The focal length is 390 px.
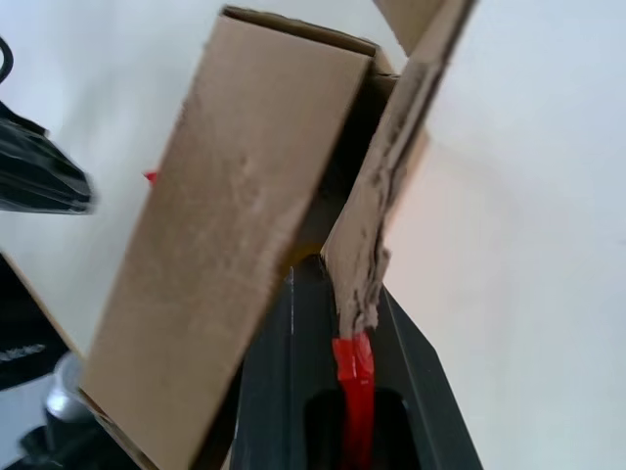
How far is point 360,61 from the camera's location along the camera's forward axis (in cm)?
8.9

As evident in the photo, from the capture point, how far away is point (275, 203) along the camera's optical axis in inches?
3.76

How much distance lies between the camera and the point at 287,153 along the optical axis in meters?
0.095

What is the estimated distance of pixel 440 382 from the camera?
62 mm

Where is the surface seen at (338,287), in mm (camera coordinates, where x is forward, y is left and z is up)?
(71, -6, -10)

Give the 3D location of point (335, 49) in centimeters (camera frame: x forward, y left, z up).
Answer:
(9.2, -0.7, 4.4)

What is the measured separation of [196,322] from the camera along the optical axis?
10.2 cm

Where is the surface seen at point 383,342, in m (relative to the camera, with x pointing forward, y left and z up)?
(0.065, -0.013, -0.019)

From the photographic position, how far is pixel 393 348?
0.211 feet

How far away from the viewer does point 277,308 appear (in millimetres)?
68

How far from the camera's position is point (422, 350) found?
0.217 ft

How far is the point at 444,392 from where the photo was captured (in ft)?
0.199

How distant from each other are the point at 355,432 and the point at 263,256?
0.052 meters
